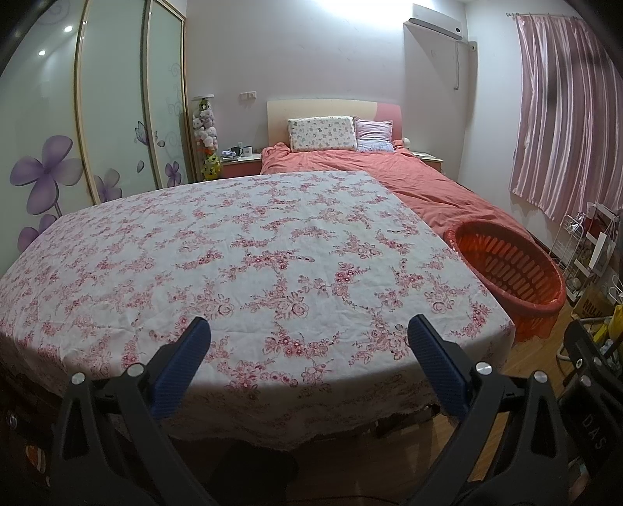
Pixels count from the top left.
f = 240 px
| d(the surface at (352, 339), the surface at (421, 258)) (meters) | 0.17 |
| farther of the desk seen at (249, 249) and the surface at (192, 88) | surface at (192, 88) |
| est. distance the desk seen at (249, 249) to the surface at (192, 88) (meters) | 2.53 |
| the surface at (252, 107) → the surface at (382, 156) length (meters) | 1.38 |
| the surface at (421, 258) depth from viewpoint (meters) | 0.30 |
| the surface at (289, 137) vs the surface at (419, 176) nearer camera | surface at (419, 176) |
| the surface at (352, 339) range from camera (meters) | 0.20 |
| the surface at (252, 107) camera range (meters) | 2.05 |
